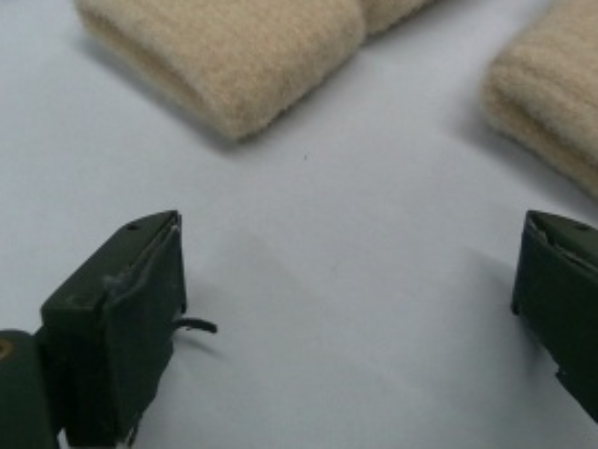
<question>Quick one: depth of the spot at pixel (95,325), in millimetres? A rough figure will do. Just the number.</question>
<answer>62</answer>
<question>need distance the spot at pixel (69,204) to the spot at pixel (95,325)
(Unit: millimetres) A rough figure will do. Just the number.</question>
<answer>69</answer>
<question>What is the distance between the camera and the spot at pixel (550,27), in millimetres? A rough figure will do. Just the number.</question>
<answer>114</answer>
<question>Depth estimate for the spot at pixel (579,277), please. (Unit: millimetres) A rough figure will do. Just the number.</question>
<answer>71</answer>
<question>Please tell me whether the spot at pixel (180,432) or the spot at pixel (198,86) is farther from the camera.</question>
<answer>spot at pixel (198,86)</answer>
<question>Straight-line distance, the spot at pixel (568,165) to the spot at pixel (198,86), in millimetres? A rough figure will do. Just the number.</question>
<answer>93</answer>
<question>For this image, is the spot at pixel (69,204) less than 200 mm away from the camera?</question>
<answer>yes</answer>
